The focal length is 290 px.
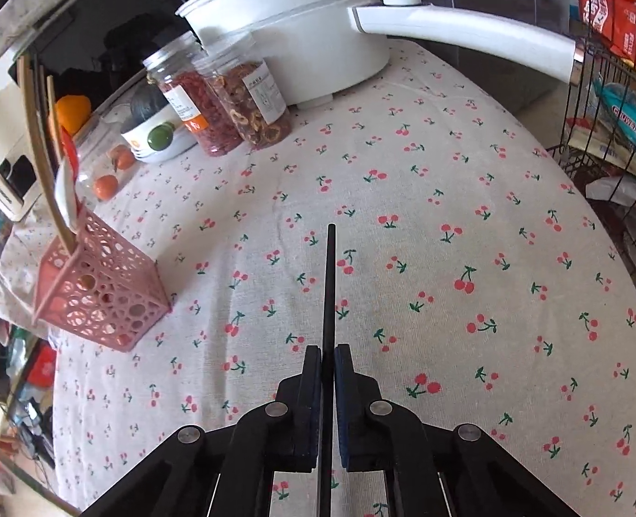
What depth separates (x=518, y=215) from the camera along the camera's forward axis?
0.513ft

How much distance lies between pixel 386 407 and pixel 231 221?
20.0cm

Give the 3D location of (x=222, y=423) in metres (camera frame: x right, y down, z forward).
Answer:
(-0.060, 0.101, 0.147)

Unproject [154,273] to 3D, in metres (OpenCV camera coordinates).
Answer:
(-0.148, 0.011, 0.227)

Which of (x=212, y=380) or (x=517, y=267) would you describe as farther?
(x=212, y=380)

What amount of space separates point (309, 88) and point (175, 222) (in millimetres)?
195

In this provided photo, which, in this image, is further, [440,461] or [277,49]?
[277,49]

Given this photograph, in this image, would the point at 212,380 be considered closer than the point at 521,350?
No

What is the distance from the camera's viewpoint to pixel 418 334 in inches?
5.62

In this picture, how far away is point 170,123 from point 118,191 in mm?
171

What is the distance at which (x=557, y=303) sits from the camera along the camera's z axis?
0.393ft

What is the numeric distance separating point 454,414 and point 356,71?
31.7 centimetres

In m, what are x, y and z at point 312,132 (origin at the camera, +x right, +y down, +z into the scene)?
(-0.006, -0.125, 0.264)

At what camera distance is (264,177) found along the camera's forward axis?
24.9cm

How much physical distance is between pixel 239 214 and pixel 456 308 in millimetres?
182

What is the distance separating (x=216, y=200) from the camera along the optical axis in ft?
0.835

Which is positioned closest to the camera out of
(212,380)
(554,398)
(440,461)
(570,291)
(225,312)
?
(440,461)

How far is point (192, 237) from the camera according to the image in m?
0.241

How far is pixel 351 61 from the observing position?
0.809 feet

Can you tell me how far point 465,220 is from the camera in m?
0.168

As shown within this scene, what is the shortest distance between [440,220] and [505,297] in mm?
66

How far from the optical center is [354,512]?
0.101 m

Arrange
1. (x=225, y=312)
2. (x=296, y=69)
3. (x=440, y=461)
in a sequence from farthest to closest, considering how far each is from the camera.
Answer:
(x=296, y=69)
(x=225, y=312)
(x=440, y=461)
